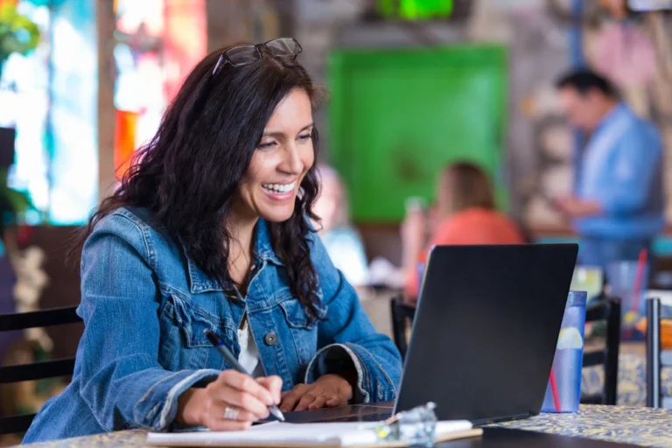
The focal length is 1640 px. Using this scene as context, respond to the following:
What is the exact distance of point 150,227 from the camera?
2.63 m

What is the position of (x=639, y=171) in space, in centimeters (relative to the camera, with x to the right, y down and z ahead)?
(167, -29, 905)

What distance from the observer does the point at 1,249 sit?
6.72 meters

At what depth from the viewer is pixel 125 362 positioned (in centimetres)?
226

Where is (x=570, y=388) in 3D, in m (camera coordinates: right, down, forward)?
(0.34, 0.24, 2.36)

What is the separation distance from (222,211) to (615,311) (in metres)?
0.96

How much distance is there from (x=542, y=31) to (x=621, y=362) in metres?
8.72

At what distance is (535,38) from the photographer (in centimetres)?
1225

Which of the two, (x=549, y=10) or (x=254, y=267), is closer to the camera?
(x=254, y=267)

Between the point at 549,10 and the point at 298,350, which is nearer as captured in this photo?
the point at 298,350

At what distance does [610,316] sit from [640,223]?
241 inches

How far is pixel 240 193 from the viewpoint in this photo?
276 cm

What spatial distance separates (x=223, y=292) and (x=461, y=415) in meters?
0.73

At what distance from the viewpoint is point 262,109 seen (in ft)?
8.64

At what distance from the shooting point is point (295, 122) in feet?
8.84

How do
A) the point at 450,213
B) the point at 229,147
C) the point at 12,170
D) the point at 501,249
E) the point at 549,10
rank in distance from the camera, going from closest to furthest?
1. the point at 501,249
2. the point at 229,147
3. the point at 12,170
4. the point at 450,213
5. the point at 549,10

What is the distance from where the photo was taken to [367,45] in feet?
42.2

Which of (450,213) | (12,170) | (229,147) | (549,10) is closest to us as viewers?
(229,147)

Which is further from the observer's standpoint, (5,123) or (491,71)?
(491,71)

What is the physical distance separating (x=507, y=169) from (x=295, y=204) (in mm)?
9403

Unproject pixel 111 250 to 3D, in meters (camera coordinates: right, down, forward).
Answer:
(-0.34, 0.04, 2.51)

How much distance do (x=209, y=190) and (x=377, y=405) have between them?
48cm

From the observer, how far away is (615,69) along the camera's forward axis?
1203cm
